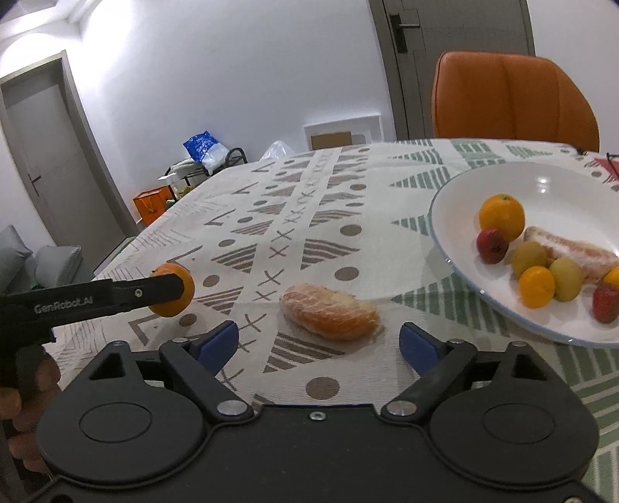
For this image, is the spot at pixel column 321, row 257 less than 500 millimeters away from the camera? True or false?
True

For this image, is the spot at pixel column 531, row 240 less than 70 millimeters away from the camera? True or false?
False

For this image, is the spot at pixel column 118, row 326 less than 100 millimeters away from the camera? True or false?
False

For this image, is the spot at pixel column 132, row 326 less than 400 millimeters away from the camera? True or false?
True

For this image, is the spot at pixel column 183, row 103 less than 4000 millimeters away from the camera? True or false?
True

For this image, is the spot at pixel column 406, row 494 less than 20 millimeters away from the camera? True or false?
False

